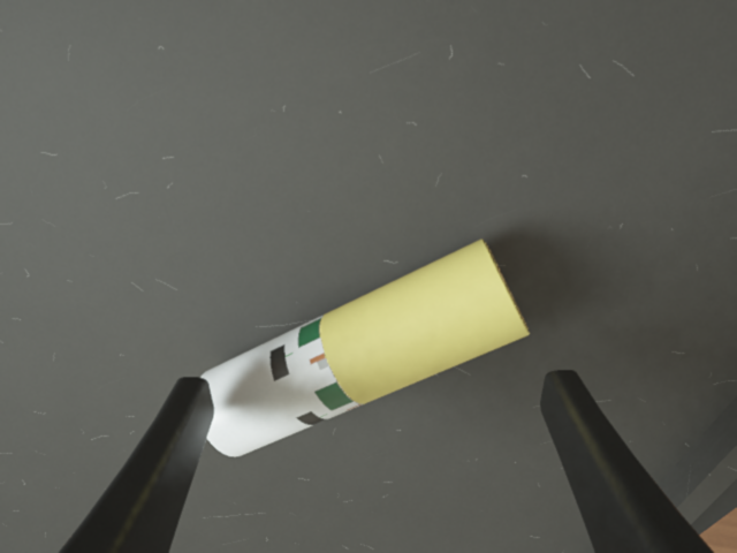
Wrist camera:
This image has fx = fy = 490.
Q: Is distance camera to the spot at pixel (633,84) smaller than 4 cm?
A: no
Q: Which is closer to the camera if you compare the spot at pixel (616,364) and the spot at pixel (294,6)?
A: the spot at pixel (294,6)
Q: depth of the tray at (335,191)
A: 10.1 cm
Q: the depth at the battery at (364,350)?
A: 9.6 cm
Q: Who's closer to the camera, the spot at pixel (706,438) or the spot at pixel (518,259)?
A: the spot at pixel (518,259)
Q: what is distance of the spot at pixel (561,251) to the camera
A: 10.6 cm
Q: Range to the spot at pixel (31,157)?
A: 10.0 cm
